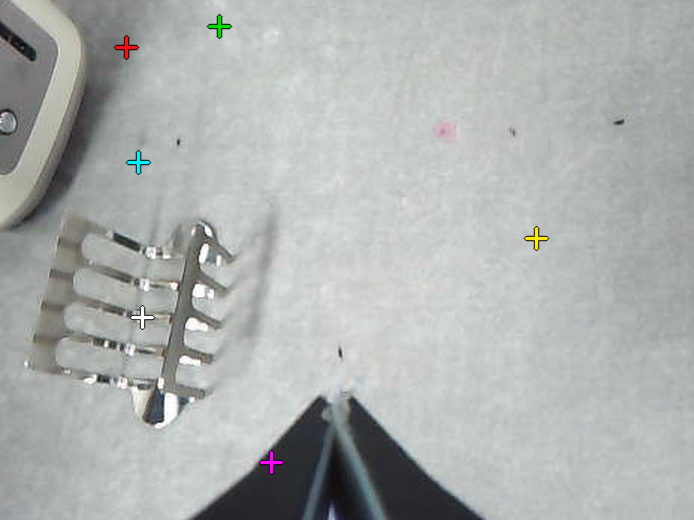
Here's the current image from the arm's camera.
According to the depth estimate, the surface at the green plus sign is 42.3 centimetres from the camera.
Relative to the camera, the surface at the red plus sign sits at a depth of 43.5 centimetres.
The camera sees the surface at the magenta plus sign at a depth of 9.8 centimetres.
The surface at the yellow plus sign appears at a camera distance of 34.2 centimetres.
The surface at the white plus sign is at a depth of 37.6 centimetres.
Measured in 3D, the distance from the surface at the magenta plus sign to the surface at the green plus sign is 37.5 centimetres.
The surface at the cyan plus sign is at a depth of 41.0 centimetres.
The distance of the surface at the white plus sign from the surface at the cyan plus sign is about 9.8 centimetres.
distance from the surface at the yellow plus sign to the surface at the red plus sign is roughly 28.3 centimetres
